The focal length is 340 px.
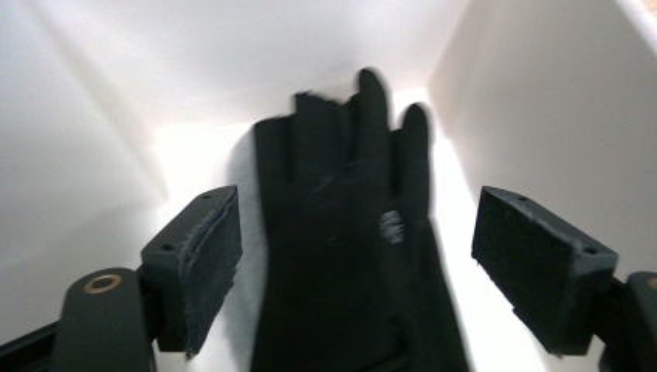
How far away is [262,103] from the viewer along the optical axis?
0.797 feet

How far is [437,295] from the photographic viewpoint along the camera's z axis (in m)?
0.212

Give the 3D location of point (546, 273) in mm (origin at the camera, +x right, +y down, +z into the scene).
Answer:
(48, 19, 74)

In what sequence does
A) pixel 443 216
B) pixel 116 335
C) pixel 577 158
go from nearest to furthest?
pixel 116 335 → pixel 577 158 → pixel 443 216

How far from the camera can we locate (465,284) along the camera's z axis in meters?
0.224

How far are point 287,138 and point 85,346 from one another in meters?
0.186

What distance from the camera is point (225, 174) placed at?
24.2 centimetres

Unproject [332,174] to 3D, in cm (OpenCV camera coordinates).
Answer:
(0.2, -0.8, 21.5)

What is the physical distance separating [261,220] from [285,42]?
4.44 inches

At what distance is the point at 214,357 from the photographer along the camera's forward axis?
204 millimetres

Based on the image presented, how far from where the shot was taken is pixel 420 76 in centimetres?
25.5

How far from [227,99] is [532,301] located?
0.695 feet

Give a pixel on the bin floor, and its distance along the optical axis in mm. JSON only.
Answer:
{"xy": [192, 155], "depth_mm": 246}

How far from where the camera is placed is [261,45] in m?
0.202

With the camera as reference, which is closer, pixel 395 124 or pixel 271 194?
pixel 271 194

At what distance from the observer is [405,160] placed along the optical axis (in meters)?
0.228

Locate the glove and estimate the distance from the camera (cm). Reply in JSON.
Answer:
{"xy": [349, 248], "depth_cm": 20.3}

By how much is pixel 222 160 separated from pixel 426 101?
6.44 inches

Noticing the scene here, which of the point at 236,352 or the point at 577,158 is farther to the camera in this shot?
the point at 236,352
